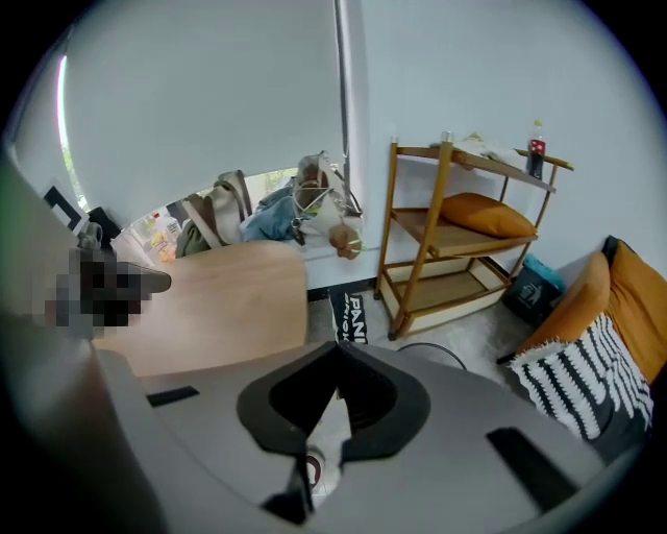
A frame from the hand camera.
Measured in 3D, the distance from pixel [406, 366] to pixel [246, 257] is 47.5cm.
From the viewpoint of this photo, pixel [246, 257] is 42.6cm away.
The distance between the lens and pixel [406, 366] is 6.9cm.
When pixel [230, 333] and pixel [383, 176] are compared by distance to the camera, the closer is pixel [230, 333].
